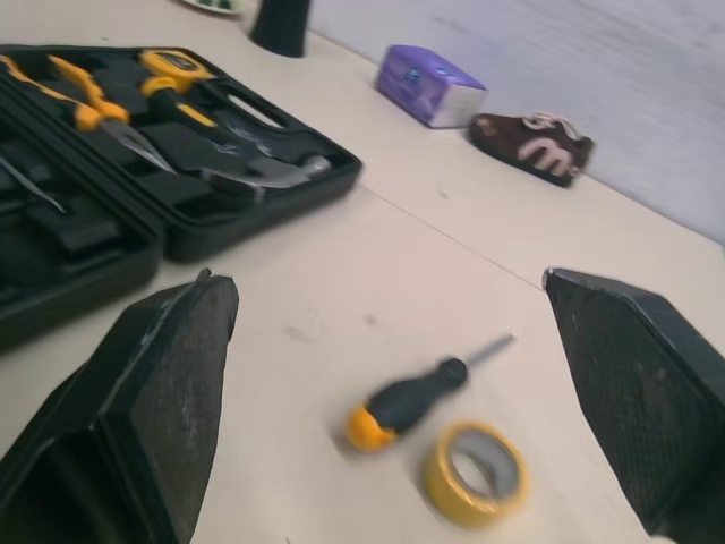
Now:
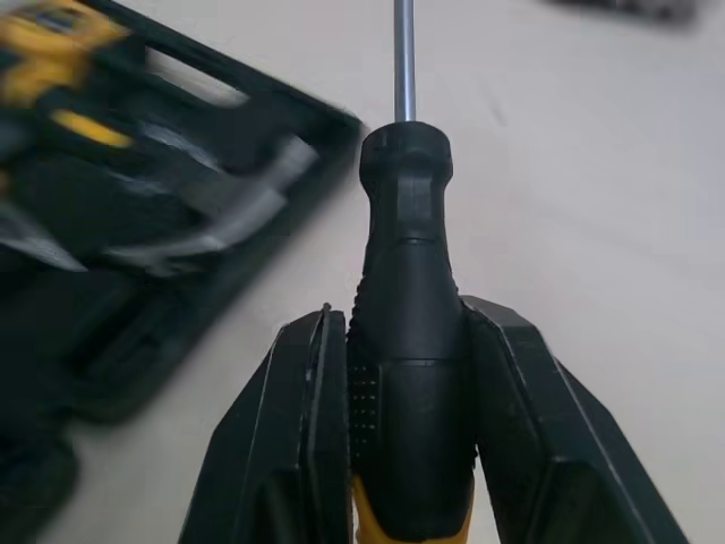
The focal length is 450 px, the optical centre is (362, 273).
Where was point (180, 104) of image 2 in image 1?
[248, 121]
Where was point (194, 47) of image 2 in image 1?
[259, 97]
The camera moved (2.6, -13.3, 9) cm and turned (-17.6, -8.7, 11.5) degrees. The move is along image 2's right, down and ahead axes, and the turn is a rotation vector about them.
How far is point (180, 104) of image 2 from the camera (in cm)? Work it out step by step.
Match in image 1: (248, 121)
Lens distortion: small
Without the rotation = (248, 121) rotated by (17.6, 8.7, -11.5) degrees = (260, -23)
Parallax in y = -23 - 104 = -127 px
Pixels from centre = -23 - 273 = -296 px
Depth = (focal length * move down - pixels from centre * move ahead) / parallax = (450 * (-13.3) - (-296) * 9) / (-127) = (-5985 - (-2664)) / (-127) = -3321 / (-127) = 26.1 cm
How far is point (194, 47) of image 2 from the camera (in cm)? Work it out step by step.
Match in image 1: (259, 97)
Lens distortion: small
Without the rotation = (259, 97) rotated by (17.6, 8.7, -11.5) degrees = (264, -57)
Parallax in y = -57 - 47 = -104 px
Pixels from centre = -57 - 273 = -330 px
Depth = (focal length * move down - pixels from centre * move ahead) / parallax = (450 * (-13.3) - (-330) * 9) / (-104) = (-5985 - (-2970)) / (-104) = -3015 / (-104) = 29.0 cm
